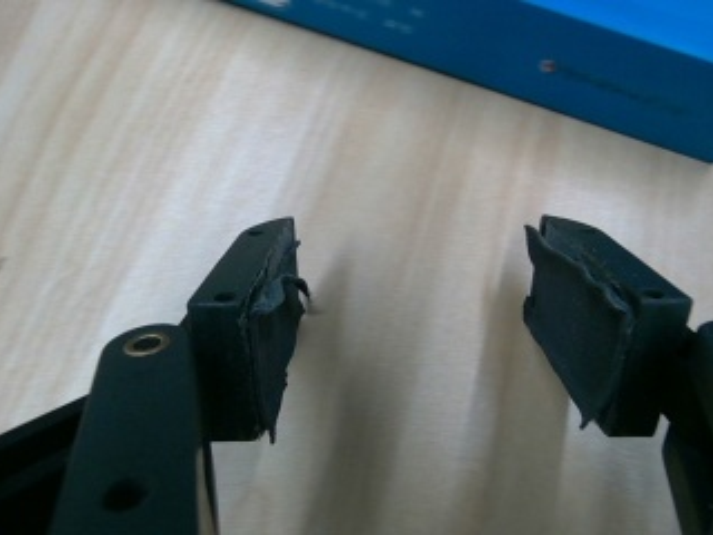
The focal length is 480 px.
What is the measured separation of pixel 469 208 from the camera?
0.116 m

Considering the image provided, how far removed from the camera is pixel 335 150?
0.125 m

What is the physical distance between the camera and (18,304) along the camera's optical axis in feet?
0.383

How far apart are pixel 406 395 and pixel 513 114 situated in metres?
0.078

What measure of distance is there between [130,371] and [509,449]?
2.78 inches

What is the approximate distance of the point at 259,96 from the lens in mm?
134

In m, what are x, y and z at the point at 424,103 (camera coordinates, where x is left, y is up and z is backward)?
(-0.018, 0.044, -0.129)

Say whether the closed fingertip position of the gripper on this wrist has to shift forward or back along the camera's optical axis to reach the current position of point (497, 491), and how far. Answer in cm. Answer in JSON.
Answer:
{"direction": "back", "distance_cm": 2.0}

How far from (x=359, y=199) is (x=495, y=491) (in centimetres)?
7.1

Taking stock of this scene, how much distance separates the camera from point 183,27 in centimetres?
14.7

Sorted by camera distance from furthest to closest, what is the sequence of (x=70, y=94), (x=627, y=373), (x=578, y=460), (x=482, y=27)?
(x=70, y=94) → (x=482, y=27) → (x=578, y=460) → (x=627, y=373)

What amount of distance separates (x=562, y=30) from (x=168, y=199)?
3.99 inches

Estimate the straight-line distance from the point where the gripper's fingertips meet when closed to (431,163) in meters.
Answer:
0.034

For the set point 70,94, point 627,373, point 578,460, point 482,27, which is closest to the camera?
point 627,373

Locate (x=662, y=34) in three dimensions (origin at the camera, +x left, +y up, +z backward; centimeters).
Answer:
(-6.4, 4.9, -9.6)

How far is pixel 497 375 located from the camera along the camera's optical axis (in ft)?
0.328

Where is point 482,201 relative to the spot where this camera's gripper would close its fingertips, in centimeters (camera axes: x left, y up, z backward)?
(-1.4, 2.2, -0.4)

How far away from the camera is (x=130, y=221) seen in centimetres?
12.3

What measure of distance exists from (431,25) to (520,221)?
5.4cm

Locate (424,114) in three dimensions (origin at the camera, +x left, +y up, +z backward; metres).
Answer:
(-0.018, 0.041, -0.127)

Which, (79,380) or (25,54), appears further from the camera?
(25,54)

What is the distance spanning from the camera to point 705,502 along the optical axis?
0.188 ft

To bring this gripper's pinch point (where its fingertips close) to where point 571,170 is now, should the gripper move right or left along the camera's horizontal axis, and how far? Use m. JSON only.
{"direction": "right", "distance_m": 0.037}

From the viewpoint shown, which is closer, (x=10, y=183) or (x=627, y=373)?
(x=627, y=373)

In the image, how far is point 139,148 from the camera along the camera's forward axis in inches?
5.16

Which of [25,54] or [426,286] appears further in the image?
[25,54]

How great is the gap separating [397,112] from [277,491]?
0.095m
